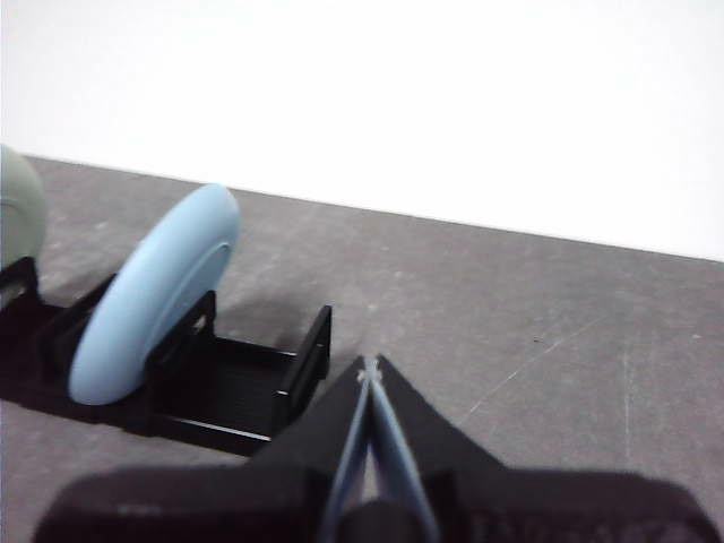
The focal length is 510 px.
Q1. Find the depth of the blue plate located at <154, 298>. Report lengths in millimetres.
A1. 335 mm

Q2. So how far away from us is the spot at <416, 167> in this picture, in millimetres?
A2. 801 mm

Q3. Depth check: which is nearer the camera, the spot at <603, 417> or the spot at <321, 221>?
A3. the spot at <603, 417>

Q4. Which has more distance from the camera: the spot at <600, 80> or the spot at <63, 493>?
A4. the spot at <600, 80>

